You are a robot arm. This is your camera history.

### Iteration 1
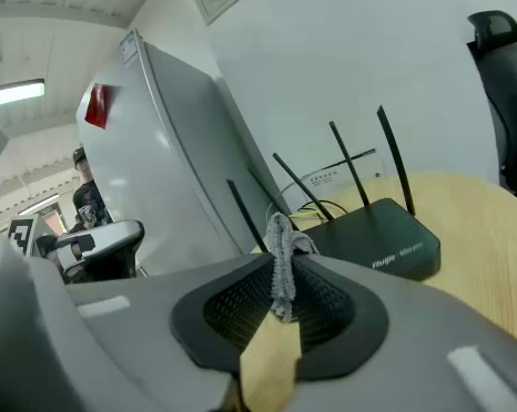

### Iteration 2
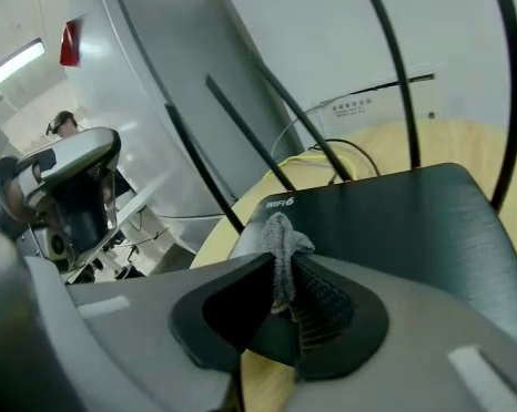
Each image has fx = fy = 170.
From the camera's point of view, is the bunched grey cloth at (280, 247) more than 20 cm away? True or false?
False

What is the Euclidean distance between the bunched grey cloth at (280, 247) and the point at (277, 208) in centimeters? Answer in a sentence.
The vector from the bunched grey cloth at (280, 247) to the point at (277, 208) has a length of 8.8 cm.

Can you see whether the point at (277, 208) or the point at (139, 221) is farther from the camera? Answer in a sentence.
As for the point at (277, 208) and the point at (139, 221), the farther away is the point at (139, 221).

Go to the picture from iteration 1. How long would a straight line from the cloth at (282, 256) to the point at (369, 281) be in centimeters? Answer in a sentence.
The distance separating the cloth at (282, 256) and the point at (369, 281) is roughly 5.5 cm.

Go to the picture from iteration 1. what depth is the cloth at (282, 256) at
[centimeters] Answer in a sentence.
Along the camera's viewing axis, the cloth at (282, 256) is 10.8 cm out.

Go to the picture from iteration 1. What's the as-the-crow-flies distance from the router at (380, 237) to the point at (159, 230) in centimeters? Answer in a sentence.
The point at (159, 230) lies at a distance from the router at (380, 237) of about 57.1 cm.

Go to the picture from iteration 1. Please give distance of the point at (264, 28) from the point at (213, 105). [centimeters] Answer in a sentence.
The 3D distance between the point at (264, 28) and the point at (213, 105) comes to 38.4 cm.

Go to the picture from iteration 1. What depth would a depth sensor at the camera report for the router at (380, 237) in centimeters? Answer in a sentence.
The range from the camera to the router at (380, 237) is 19.4 cm.

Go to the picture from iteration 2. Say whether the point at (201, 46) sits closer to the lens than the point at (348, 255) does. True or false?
False

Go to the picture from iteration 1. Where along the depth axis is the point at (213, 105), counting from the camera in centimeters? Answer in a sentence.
The depth at the point at (213, 105) is 65.6 cm.

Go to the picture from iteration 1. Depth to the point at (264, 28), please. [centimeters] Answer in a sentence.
The point at (264, 28) lies at roughly 37.0 cm from the camera.

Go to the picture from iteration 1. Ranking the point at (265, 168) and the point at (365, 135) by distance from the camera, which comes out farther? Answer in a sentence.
Between the point at (265, 168) and the point at (365, 135), the more distant from the lens is the point at (265, 168).

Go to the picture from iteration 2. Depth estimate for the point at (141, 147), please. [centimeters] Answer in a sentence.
The point at (141, 147) sits 36.3 cm from the camera.

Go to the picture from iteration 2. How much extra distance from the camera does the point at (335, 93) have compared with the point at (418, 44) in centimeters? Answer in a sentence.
Subtracting the depth of the point at (418, 44) from that of the point at (335, 93) gives 18.2 cm.

